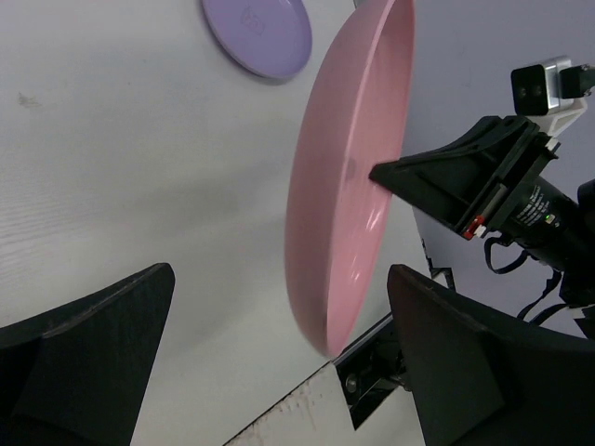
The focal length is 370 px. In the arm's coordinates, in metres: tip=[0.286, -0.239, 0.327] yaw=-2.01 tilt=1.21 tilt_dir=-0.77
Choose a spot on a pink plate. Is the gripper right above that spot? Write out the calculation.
Pink plate: at (356, 69)
Spot straight below the gripper: (94, 289)
Gap right in the image ≈ 0.003 m
Gap up in the image ≈ 0.073 m
Image right, in the arm's axes = (cos(yaw), sin(yaw)) = (cos(-2.01), sin(-2.01)) = (-0.425, -0.905)
Image up, in the arm's axes = (-sin(yaw), cos(yaw)) = (0.905, -0.425)
Move = gap right · image right + gap up · image up = 0.003 · (-0.425, -0.905) + 0.073 · (0.905, -0.425) = (0.065, -0.034) m
New position = tip + move = (0.286, -0.239) + (0.065, -0.034) = (0.351, -0.273) m
Distance to move = √(0.065² + (-0.034)²) = 0.073 m
Lined up (within 0.02 m)? 0.073 ≥ 0.02, so no
